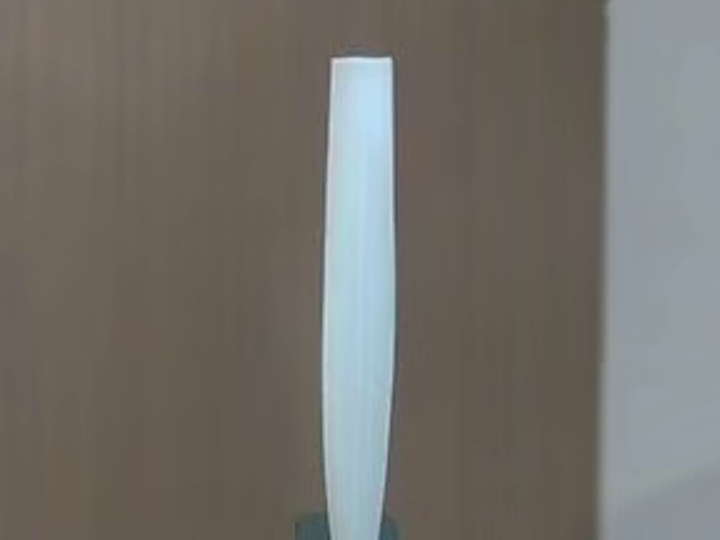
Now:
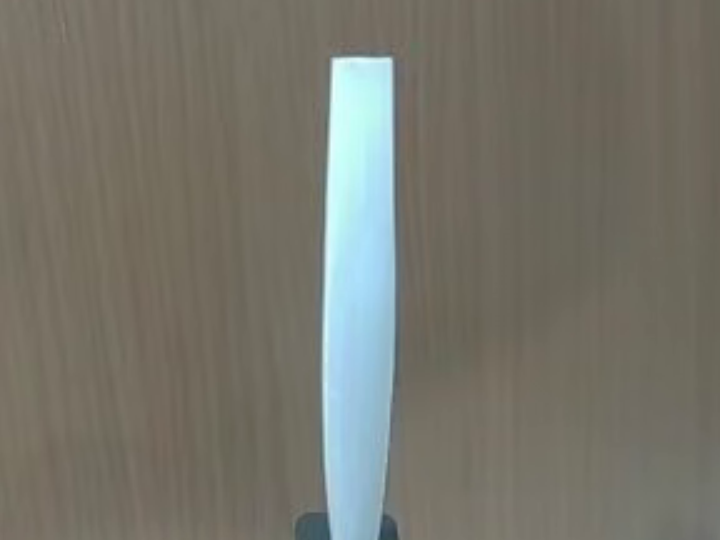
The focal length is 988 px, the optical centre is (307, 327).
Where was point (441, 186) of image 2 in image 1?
[36, 517]
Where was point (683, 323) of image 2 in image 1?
out of view
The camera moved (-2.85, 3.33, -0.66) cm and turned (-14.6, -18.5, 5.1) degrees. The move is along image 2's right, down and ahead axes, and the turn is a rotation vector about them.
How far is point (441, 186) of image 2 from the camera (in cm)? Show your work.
Match in image 1: (36, 517)
Lens distortion: small
Without the rotation = (36, 517) rotated by (14.6, 18.5, -5.1) degrees = (371, 267)
Parallax in y = 267 - 186 = 81 px
Pixels from centre = 267 - 327 = -60 px
Depth = (focal length × move down - pixels from centre × move ahead) / parallax = (988 × 3.33 - (-60) × (-0.66)) / 81 = (3290.04 - 39.6) / 81 = 3250.44 / 81 = 40.1 cm
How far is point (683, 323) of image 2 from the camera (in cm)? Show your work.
Match in image 1: out of view, so can't triangulate
Depth ≈ 51.0 cm
